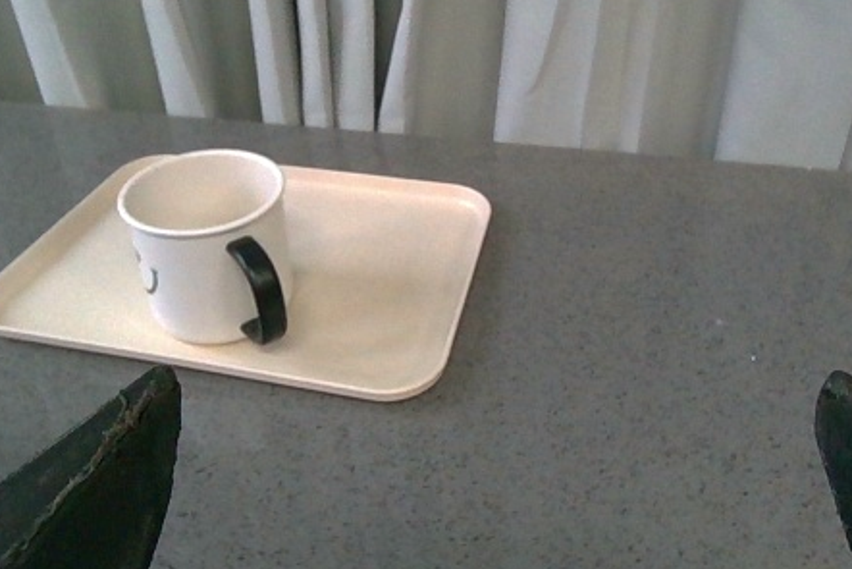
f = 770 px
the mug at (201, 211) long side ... 12.0 cm
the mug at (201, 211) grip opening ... 8.4 cm
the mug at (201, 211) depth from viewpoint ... 49.8 cm
